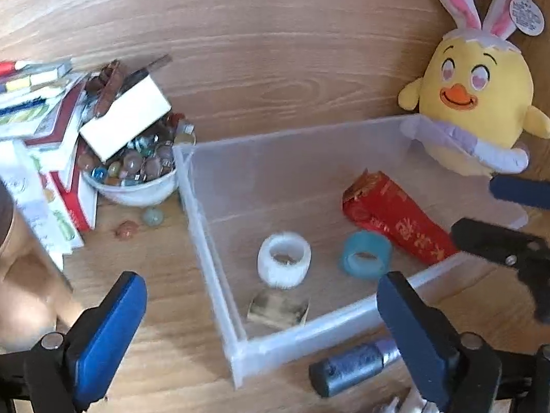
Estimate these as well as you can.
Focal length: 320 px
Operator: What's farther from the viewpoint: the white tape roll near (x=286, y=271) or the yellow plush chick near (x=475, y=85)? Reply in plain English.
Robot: Measured from the camera, the farther of the white tape roll near (x=286, y=271) and the yellow plush chick near (x=475, y=85) is the yellow plush chick.
